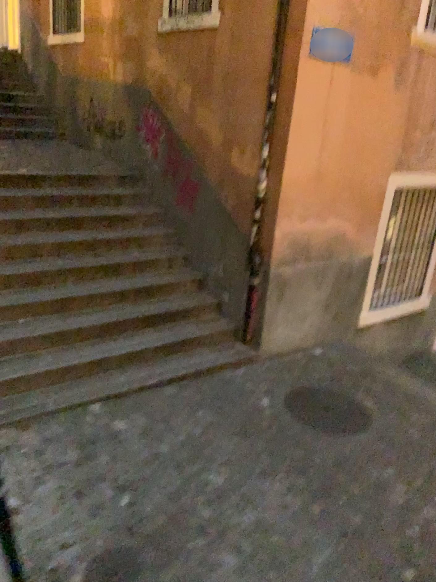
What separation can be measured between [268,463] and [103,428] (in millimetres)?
1183

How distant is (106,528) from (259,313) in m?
2.58

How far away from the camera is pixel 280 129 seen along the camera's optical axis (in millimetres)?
4175

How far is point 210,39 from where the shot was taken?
15.5 feet

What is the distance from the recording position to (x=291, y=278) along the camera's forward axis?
4.86m

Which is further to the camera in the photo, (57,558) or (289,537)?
(289,537)

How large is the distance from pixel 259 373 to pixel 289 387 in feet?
1.12

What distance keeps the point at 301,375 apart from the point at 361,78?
9.15ft

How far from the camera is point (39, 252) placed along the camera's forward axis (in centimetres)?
487

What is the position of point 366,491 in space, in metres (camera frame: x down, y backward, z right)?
(1.30, -3.25, 0.96)

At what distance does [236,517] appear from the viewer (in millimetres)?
2910

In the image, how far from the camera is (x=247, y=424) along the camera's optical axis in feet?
12.5

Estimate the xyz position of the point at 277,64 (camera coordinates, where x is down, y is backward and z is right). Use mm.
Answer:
(-1863, -4094, 494)

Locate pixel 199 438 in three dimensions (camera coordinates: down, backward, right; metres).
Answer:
(1.05, -3.57, -0.13)

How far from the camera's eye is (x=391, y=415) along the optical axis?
13.5 ft

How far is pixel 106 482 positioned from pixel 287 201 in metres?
2.75

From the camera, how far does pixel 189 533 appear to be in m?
2.75

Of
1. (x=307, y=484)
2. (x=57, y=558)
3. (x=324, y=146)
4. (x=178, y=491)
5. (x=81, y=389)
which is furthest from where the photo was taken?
(x=324, y=146)

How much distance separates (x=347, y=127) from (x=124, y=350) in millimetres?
2887

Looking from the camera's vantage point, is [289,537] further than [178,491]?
No

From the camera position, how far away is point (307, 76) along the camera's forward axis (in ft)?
13.5

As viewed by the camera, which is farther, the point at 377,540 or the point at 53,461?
the point at 53,461

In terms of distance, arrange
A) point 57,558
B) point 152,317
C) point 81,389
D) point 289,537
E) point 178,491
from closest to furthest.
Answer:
point 57,558 → point 289,537 → point 178,491 → point 81,389 → point 152,317
